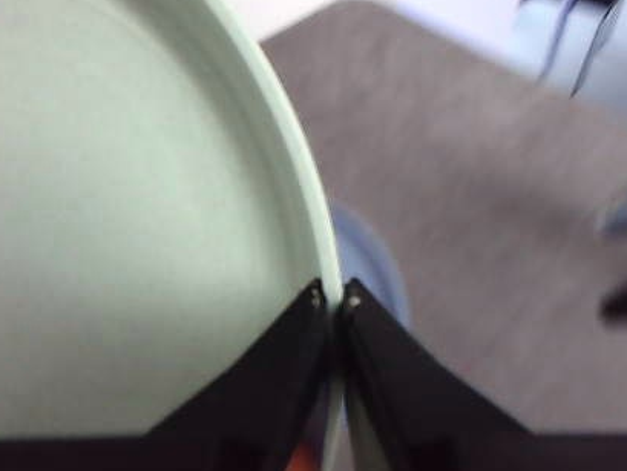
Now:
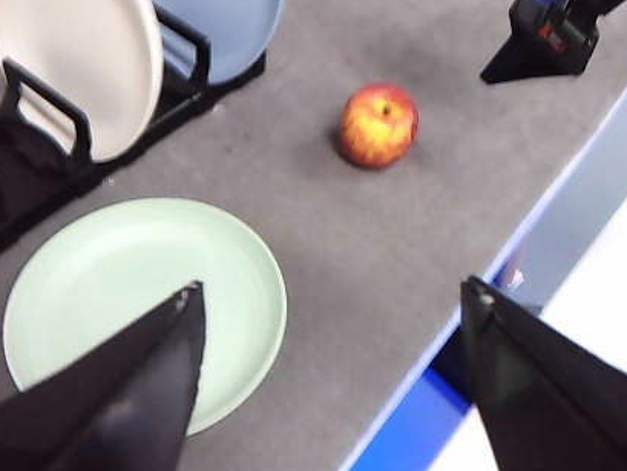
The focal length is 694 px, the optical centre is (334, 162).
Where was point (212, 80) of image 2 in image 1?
hidden
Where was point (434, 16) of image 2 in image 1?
[557, 296]
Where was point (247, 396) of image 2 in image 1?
out of view
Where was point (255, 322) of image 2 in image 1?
out of view
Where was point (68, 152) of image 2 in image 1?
out of view
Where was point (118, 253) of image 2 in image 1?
out of view
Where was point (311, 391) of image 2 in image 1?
out of view
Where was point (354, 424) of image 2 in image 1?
out of view
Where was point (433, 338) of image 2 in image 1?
out of view
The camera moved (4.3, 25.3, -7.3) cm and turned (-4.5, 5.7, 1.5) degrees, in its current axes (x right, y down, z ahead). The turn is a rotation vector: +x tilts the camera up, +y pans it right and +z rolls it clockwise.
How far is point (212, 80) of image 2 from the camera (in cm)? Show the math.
Match in image 1: hidden, so can't triangulate
Depth: about 68.0 cm
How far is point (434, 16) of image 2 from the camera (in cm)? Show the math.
Match in image 1: (557, 296)
Lens distortion: small
Corrected for the turn = (557, 296) rotated by (4.5, -5.7, -1.5) degrees = (483, 233)
Disparity in y = 233 - 16 = 217 px
Pixels from centre = 233 - 162 = 71 px
Depth = (focal length * move down - pixels from centre * move ahead) / disparity = (694 * 25.3 - 71 * (-7.3)) / 217 = (17558.2 - (-518.3)) / 217 = 18076.5 / 217 = 83.3 cm
